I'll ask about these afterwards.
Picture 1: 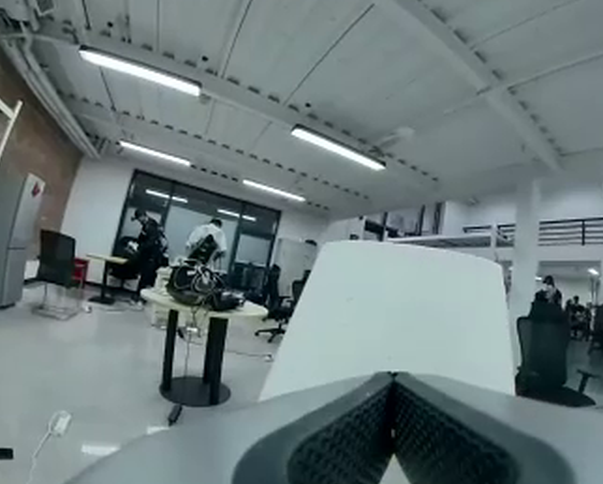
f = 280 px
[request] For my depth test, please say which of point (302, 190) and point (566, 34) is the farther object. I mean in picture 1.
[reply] Point (302, 190).
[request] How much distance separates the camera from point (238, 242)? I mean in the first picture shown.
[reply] About 5.29 metres.
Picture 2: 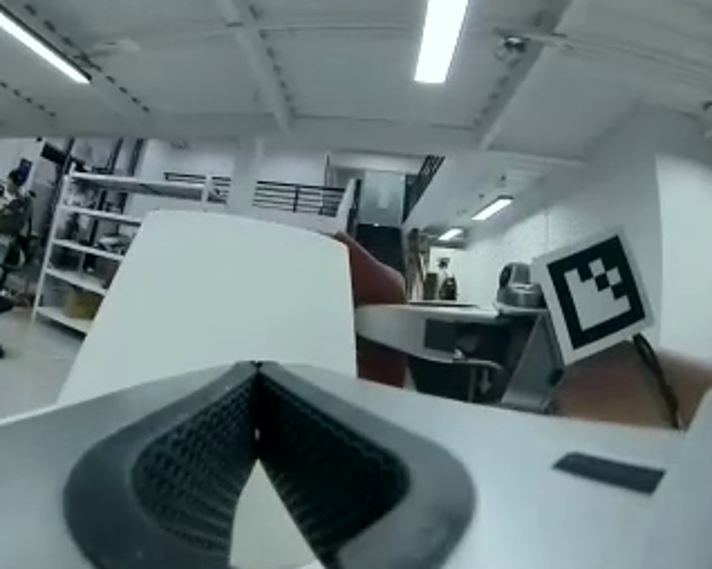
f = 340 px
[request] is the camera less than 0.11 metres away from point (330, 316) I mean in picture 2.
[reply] No.
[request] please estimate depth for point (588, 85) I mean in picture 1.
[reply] About 1.27 metres.
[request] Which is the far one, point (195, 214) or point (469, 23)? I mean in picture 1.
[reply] Point (195, 214).
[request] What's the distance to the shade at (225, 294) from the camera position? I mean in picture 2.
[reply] About 0.16 metres.
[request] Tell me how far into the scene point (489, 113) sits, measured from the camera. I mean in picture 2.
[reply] About 2.82 metres.
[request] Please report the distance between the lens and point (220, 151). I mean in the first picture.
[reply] About 4.75 metres.
